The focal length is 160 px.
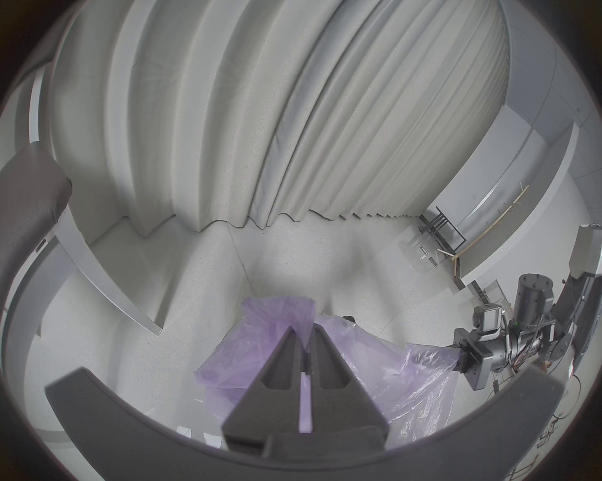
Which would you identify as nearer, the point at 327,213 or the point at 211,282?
the point at 211,282

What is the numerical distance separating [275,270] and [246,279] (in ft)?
0.401

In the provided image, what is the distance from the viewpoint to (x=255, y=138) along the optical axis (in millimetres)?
431

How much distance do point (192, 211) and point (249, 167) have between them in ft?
0.828

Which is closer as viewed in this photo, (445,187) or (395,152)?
(395,152)

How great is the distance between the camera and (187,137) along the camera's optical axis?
1.132 ft

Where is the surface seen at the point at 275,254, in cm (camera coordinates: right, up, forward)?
(-10.8, -5.3, 68.4)

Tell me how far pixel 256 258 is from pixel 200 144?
43.8cm

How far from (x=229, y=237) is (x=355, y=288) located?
62.1 centimetres

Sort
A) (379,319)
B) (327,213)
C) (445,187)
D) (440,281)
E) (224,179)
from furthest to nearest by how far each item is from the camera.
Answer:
(445,187) → (440,281) → (327,213) → (379,319) → (224,179)

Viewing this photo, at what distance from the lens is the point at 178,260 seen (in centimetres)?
47.7

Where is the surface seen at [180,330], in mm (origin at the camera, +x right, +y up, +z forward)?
(-333, -246, 352)

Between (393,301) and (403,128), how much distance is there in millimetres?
959

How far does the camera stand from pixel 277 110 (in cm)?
37.9

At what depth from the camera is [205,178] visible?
1.458 ft

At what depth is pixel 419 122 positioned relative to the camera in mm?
688

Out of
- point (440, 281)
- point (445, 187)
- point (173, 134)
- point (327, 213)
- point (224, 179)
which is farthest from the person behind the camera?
point (445, 187)

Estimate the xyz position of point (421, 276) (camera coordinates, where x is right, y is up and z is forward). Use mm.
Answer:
(1025, -300, 1167)

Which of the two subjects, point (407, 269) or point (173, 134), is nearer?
point (173, 134)

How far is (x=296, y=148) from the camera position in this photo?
50.7 centimetres

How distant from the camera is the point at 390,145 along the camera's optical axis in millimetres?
748

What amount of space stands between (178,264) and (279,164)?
0.482 m

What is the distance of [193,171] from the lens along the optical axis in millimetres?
405
